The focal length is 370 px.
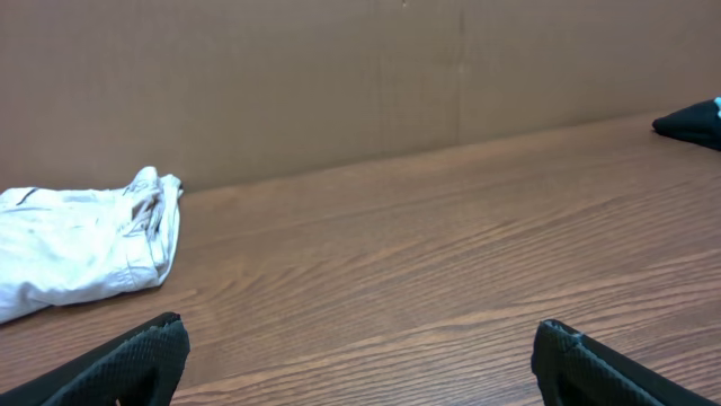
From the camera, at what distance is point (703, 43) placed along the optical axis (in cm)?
71.3

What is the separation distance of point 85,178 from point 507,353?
610 millimetres

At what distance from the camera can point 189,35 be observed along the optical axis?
0.49 meters

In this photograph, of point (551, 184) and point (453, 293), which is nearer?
point (453, 293)

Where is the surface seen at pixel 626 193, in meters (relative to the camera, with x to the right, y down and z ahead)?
(0.346, -0.013, 0.474)

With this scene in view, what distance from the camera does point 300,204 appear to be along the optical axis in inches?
20.55

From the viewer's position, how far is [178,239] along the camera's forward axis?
466 mm

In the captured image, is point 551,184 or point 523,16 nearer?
point 551,184

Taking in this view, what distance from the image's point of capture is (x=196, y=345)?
315 mm

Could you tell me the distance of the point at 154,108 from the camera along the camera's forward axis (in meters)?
0.52

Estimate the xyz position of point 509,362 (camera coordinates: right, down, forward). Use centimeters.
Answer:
(11.2, 12.1, 27.7)

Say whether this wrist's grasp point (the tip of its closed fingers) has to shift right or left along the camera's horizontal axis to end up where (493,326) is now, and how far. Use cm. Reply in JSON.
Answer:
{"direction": "right", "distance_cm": 11.2}

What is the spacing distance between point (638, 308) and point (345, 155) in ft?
1.47

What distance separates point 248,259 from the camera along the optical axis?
416 mm

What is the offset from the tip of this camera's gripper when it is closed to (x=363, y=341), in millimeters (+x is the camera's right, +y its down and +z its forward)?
(2, 81, 210)

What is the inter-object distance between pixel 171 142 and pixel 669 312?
0.63m

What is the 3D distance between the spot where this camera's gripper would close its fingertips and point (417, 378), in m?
0.20

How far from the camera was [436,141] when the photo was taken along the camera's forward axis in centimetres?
65.7

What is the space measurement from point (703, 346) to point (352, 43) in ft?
1.71

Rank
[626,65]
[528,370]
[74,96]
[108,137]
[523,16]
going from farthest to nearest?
[626,65]
[523,16]
[108,137]
[74,96]
[528,370]

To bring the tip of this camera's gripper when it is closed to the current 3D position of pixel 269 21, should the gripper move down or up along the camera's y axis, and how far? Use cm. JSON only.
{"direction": "up", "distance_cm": 28.7}

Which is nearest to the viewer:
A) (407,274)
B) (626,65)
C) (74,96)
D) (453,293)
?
(453,293)

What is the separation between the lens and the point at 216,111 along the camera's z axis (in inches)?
21.43

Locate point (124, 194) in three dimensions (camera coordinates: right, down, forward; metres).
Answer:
(-0.318, -0.012, 0.485)

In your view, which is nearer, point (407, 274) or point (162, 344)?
point (162, 344)

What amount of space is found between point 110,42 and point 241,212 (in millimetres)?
277

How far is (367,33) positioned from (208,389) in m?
0.50
